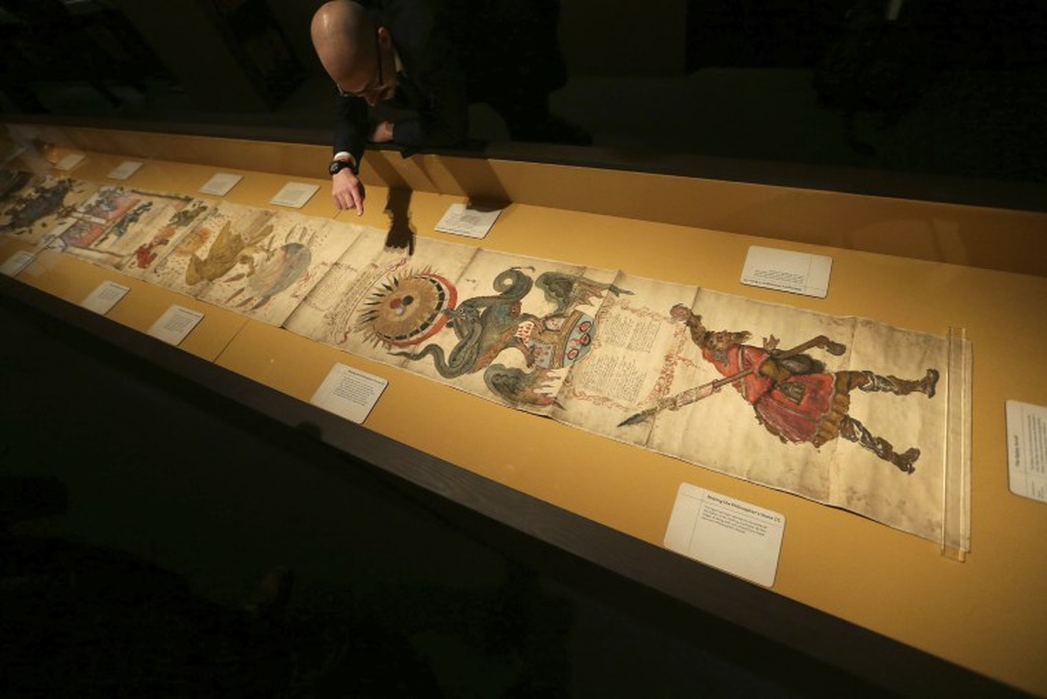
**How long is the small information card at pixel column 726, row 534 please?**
approx. 0.20 m

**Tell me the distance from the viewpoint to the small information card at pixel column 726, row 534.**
approx. 1.01 m

